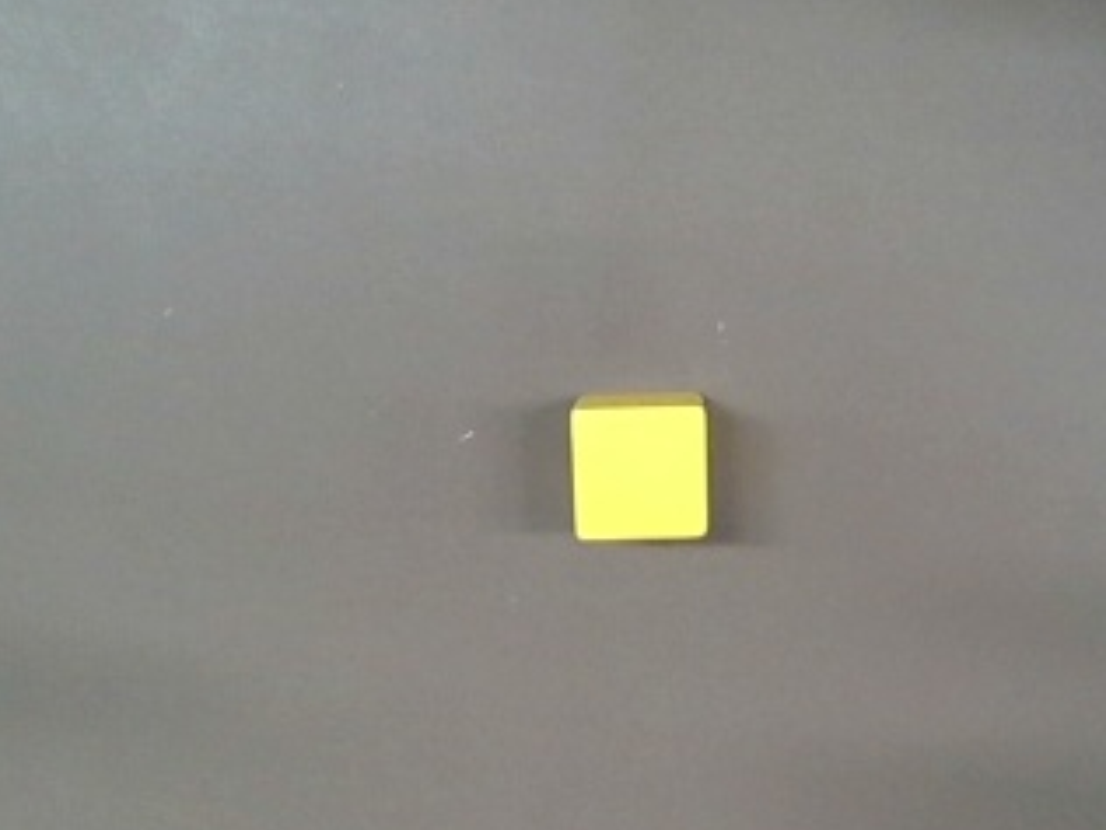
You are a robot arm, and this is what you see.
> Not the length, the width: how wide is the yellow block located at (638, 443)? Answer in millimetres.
48 mm
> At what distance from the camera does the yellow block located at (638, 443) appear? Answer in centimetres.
50.1 cm
